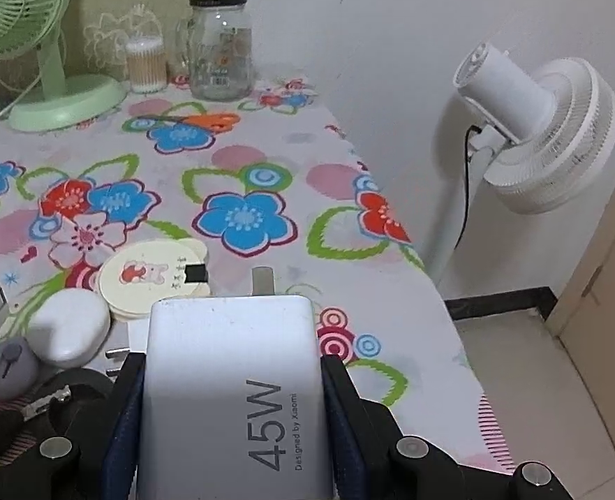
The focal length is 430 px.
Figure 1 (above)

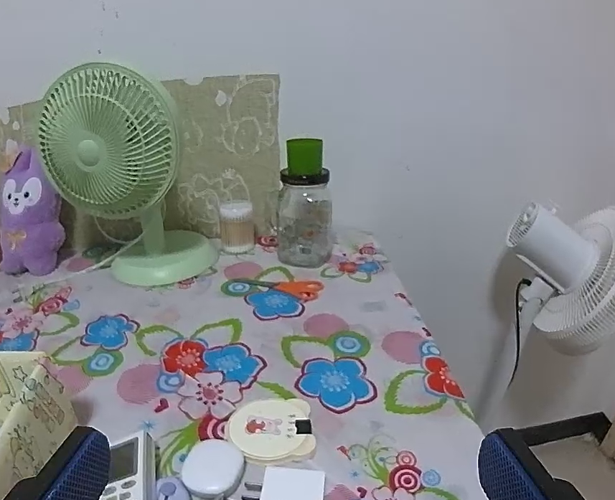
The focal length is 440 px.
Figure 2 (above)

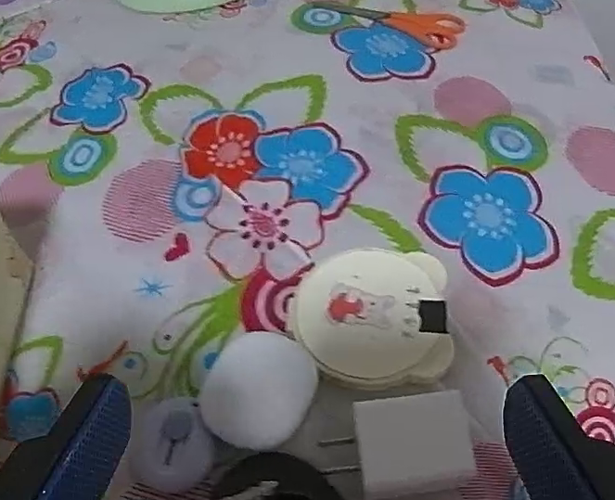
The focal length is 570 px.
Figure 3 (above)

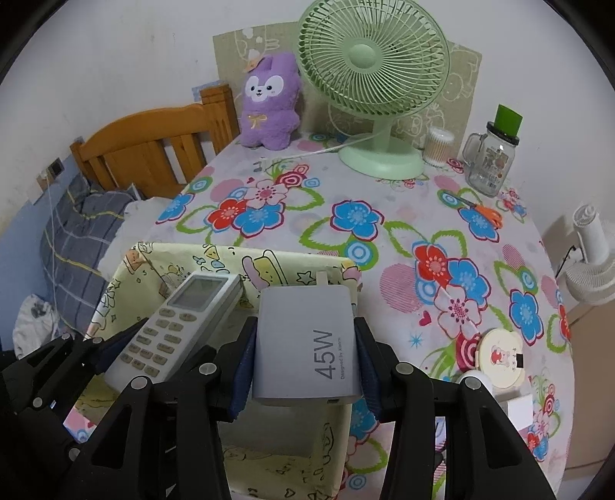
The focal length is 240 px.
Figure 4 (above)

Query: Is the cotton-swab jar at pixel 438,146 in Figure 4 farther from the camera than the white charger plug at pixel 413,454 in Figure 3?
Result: yes
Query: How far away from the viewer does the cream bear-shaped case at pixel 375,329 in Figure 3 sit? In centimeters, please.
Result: 26.1 centimetres
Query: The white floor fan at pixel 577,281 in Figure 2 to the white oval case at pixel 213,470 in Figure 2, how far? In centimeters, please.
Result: 65.7 centimetres
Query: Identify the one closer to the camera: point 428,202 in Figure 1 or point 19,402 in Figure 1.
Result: point 19,402 in Figure 1
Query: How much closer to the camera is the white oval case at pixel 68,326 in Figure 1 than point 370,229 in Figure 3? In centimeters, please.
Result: 9.1 centimetres
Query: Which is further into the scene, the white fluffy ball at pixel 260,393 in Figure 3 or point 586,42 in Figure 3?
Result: point 586,42 in Figure 3
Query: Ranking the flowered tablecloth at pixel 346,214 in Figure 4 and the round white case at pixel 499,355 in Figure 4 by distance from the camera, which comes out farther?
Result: the flowered tablecloth
